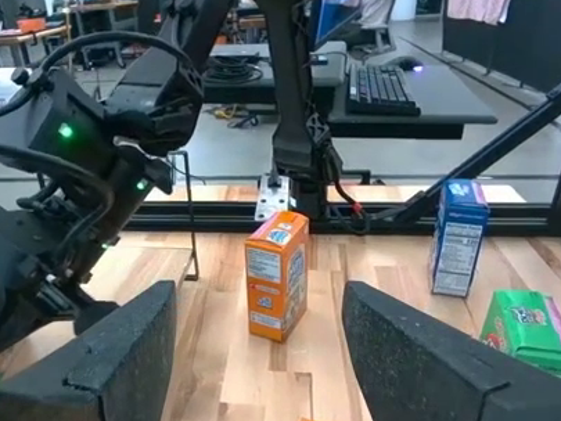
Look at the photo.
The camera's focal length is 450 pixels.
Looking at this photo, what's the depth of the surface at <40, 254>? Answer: 29.2 centimeters
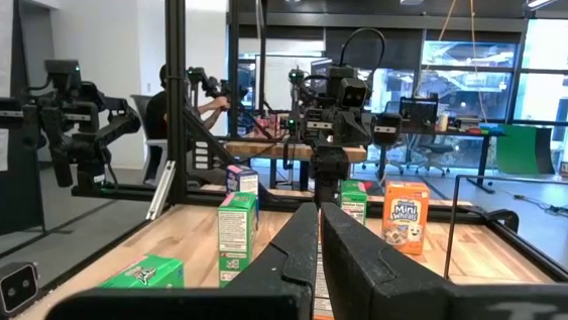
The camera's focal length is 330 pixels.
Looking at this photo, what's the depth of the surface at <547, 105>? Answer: 391.4 centimeters
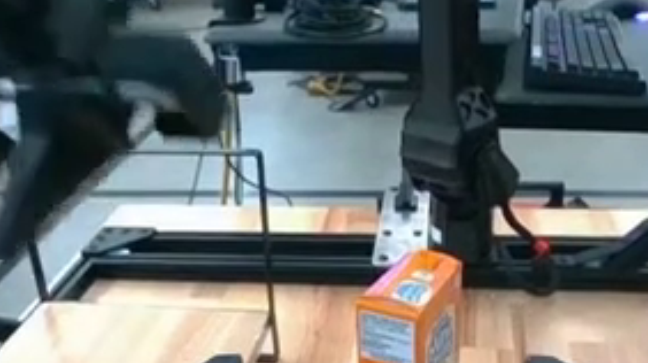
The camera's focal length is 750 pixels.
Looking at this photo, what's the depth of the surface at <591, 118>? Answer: 102.3 centimeters
